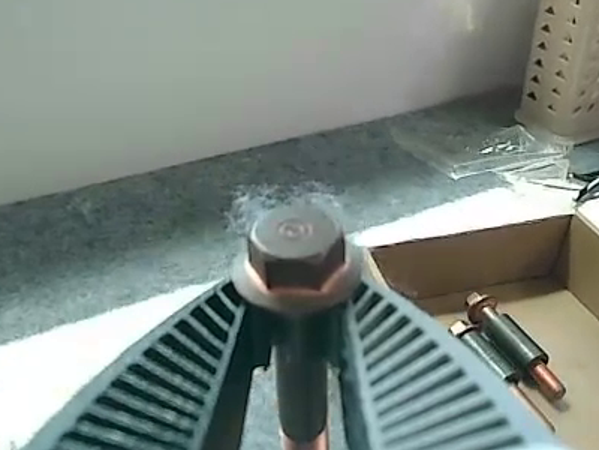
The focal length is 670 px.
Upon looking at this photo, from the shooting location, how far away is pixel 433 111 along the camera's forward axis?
636mm

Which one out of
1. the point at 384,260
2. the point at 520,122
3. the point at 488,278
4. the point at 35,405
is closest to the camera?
the point at 35,405

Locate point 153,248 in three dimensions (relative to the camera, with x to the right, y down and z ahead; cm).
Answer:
(-9.7, 1.5, 45.3)

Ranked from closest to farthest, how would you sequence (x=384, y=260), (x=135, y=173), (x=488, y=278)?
(x=384, y=260), (x=488, y=278), (x=135, y=173)

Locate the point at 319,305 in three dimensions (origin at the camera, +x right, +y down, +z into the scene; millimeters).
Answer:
(3, 12, 107)

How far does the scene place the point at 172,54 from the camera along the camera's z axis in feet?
1.594

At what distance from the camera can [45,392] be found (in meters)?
0.356

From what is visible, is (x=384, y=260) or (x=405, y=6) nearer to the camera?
(x=384, y=260)

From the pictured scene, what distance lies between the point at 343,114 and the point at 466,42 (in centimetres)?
14.1

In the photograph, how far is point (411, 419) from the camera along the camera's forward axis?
90mm

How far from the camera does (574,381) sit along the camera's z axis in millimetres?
373

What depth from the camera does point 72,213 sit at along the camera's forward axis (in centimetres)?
48.0

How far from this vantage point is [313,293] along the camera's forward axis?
4.22 inches

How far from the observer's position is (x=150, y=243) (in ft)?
1.496

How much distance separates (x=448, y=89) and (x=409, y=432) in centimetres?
59.0

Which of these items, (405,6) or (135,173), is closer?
(135,173)

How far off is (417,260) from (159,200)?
20.2cm

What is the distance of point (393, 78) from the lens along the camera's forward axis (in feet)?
1.971

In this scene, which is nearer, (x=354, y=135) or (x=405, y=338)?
(x=405, y=338)

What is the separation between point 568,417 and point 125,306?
25.2 centimetres

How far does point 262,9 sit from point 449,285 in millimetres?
247

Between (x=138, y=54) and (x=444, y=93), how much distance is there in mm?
306

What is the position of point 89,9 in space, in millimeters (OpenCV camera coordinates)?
(-139, -142, 440)
